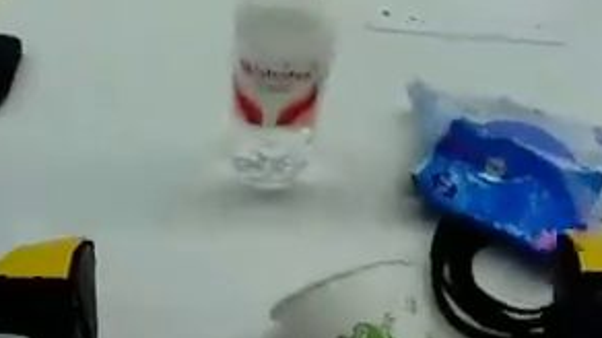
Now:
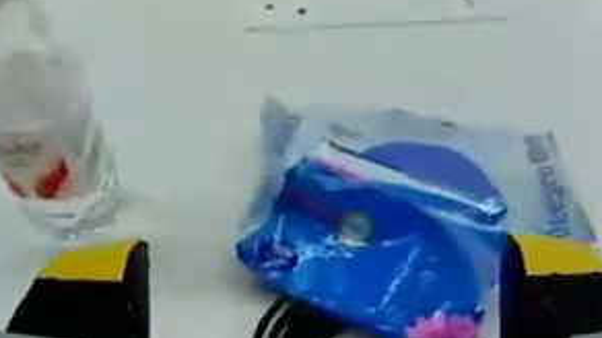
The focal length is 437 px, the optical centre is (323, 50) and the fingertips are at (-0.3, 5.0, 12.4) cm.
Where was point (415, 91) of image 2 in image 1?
[512, 87]
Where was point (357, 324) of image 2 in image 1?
[503, 234]
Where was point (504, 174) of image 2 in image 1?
[581, 150]
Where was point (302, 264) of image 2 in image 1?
[460, 192]
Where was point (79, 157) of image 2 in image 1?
[320, 93]
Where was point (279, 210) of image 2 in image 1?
[439, 154]
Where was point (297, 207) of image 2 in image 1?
[452, 151]
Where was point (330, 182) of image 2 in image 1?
[482, 131]
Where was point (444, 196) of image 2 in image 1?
[550, 153]
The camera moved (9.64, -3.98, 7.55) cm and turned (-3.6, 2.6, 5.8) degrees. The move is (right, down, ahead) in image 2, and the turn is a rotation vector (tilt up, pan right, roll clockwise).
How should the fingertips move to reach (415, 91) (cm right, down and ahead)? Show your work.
Same point in image 1: (512, 87)
Lens distortion: too large to triangulate
Depth ≈ 35.5 cm
Right of the camera = (x - centre x) * depth / focal length = (415 - 323) * 35.5 / 437 = 7.5 cm
Down from the camera = (y - centre y) * depth / focal length = (91 - 50) * 35.5 / 437 = 3.3 cm
Offset = (right, down, depth) - fingertips = (7.5, 3.3, 35.5) - (-0.3, 5.0, 12.4) = (7.8, -1.7, 23.1) cm
Between the fingers? no
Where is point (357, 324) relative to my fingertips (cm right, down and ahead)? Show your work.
Same point in image 1: (503, 234)
Lens distortion: too large to triangulate
Depth ≈ 17.8 cm
Right of the camera ≈ 1.6 cm
Down from the camera ≈ 13.1 cm
Offset = (right, down, depth) - fingertips = (1.6, 13.1, 17.8) - (-0.3, 5.0, 12.4) = (1.9, 8.1, 5.4) cm
Between the fingers? no
